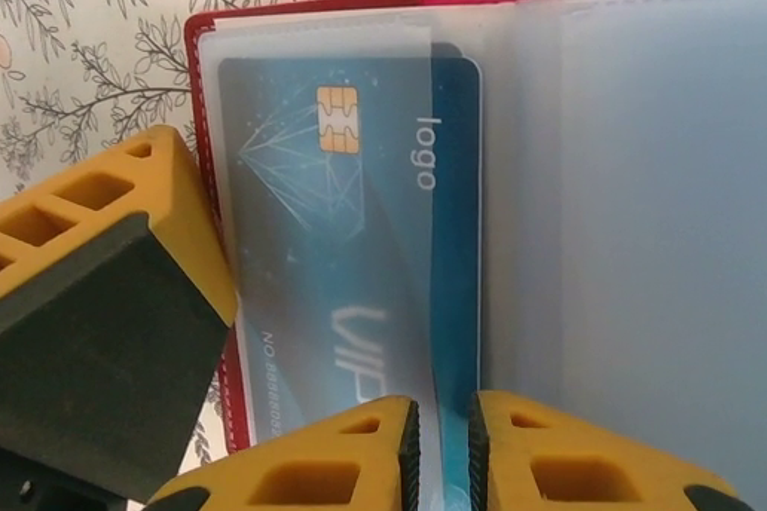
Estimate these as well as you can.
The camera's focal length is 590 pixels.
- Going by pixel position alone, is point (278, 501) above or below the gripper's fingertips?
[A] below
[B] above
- [A] below
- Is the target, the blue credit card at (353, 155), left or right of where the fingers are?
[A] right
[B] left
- [B] left
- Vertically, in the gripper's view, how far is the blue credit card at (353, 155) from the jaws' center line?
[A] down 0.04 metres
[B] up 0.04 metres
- [B] up 0.04 metres
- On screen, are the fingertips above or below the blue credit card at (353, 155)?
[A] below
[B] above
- [A] below
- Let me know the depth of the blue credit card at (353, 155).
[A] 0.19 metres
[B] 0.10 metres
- [B] 0.10 metres
